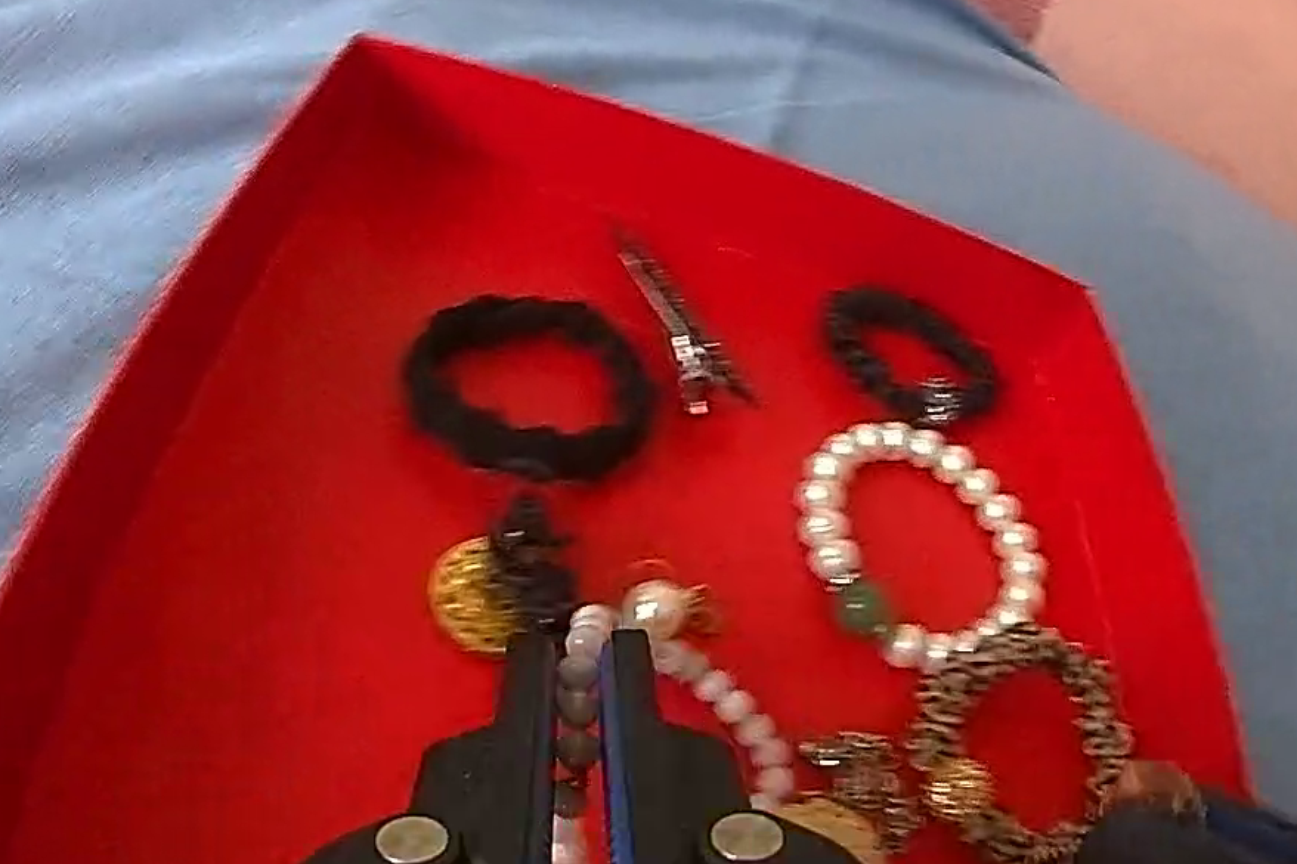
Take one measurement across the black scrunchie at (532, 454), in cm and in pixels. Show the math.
True span ≈ 5.6 cm
Edges: (406, 384), (654, 395)
Span in pixels = √((654 − 406)² + (395 − 384)²) = 248 px
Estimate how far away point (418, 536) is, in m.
0.171
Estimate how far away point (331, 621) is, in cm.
15.5
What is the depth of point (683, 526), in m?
0.191
